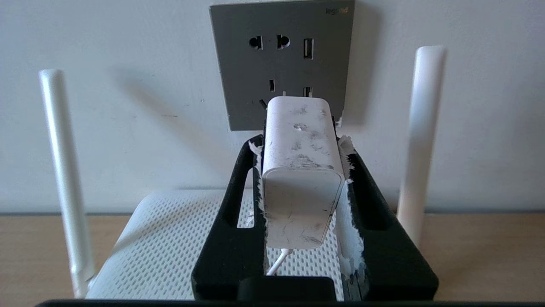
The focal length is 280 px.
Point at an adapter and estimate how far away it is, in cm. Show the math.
Pixel: (302, 200)
Endpoints: (263, 172), (342, 172)
Size in the image = 342 - 263 = 79 px
True size: about 2.8 cm
Depth = focal length * true size / size in the image = 280 * 2.8 / 79 = 9.9 cm
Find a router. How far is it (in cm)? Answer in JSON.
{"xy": [161, 239], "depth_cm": 23.4}
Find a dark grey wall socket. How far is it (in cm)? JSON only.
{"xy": [250, 85], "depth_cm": 20.8}
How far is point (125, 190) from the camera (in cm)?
28.6
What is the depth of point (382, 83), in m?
0.213
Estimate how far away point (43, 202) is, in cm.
29.7
